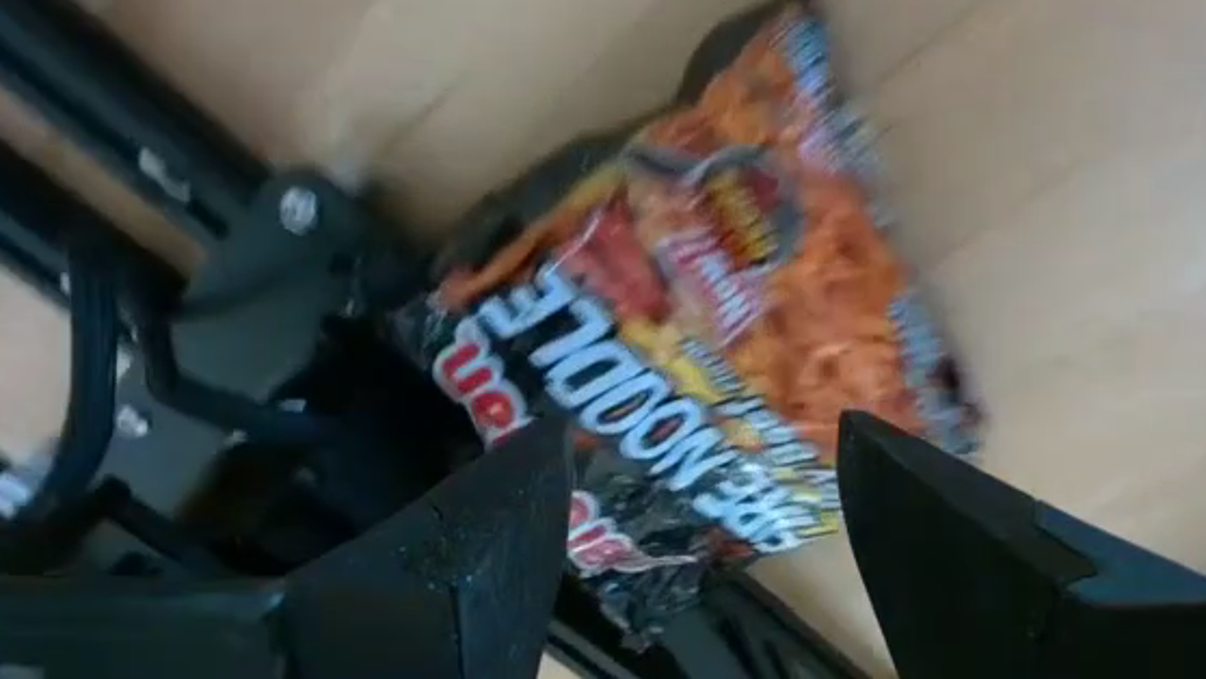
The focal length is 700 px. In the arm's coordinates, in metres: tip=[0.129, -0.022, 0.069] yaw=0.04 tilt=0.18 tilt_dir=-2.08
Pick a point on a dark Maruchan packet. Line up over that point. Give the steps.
Dark Maruchan packet: at (671, 305)
Where the gripper would land: (704, 326)
Offset right in the image ≈ -0.007 m
Offset up in the image ≈ 0.004 m
Image right, in the arm's axes = (cos(yaw), sin(yaw)) = (cos(0.04), sin(0.04)) = (0.999, 0.040)
Image up, in the arm's axes = (-sin(yaw), cos(yaw)) = (-0.040, 0.999)
Move = offset right · image right + offset up · image up = -0.007 · (0.999, 0.040) + 0.004 · (-0.040, 0.999) = (-0.007, 0.004) m
New position = tip + move = (0.129, -0.022) + (-0.007, 0.004) = (0.122, -0.018) m
Length of the move = √((-0.007)² + 0.004²) = 0.008 m
Lined up before moving (within 0.02 m)? 0.008 < 0.02, so yes
